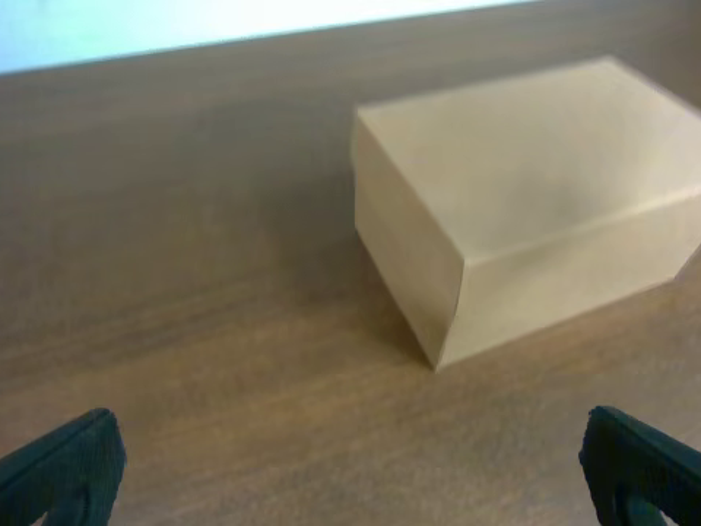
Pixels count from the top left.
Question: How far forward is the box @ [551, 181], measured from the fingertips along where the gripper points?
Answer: 165 mm

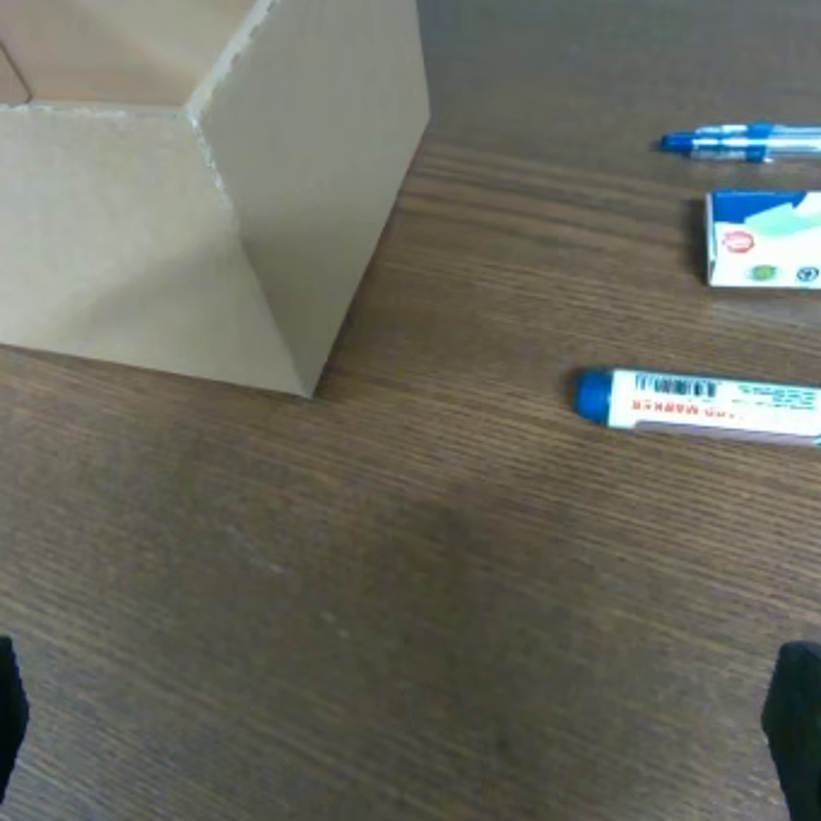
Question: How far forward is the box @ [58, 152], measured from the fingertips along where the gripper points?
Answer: 103 mm

